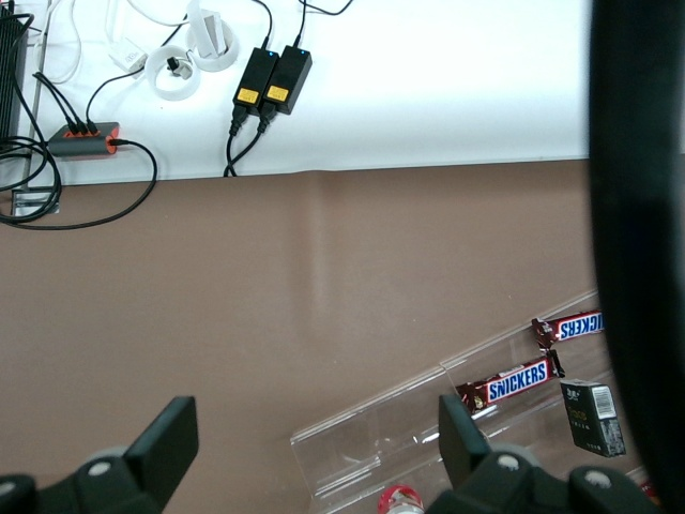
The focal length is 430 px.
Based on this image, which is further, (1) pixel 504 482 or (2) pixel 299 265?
(2) pixel 299 265

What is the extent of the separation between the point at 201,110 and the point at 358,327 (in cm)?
41.5

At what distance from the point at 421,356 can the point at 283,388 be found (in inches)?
7.49

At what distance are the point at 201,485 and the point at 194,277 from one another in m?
0.269

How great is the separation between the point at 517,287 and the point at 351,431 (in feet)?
0.987

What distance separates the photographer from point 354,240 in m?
0.628

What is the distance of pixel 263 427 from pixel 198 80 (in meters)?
0.531

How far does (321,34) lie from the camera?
71.1 cm

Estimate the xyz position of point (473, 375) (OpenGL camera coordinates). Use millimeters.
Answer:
(166, -162, -567)

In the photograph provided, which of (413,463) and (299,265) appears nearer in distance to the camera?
(413,463)

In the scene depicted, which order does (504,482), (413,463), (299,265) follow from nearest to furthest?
(504,482) → (413,463) → (299,265)

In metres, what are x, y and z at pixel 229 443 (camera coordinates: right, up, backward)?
(-0.154, -0.245, -0.550)

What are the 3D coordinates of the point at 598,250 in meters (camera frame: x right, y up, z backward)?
(0.340, 0.005, -0.581)

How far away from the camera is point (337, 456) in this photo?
0.544m

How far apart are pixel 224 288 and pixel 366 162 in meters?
0.293

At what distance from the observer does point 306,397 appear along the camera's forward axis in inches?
22.15

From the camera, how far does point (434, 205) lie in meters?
0.653

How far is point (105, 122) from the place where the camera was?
2.172 feet

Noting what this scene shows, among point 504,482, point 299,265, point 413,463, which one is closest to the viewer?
point 504,482

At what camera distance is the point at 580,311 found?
57.5cm

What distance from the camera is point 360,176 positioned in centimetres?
67.4

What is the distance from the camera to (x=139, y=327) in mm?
589
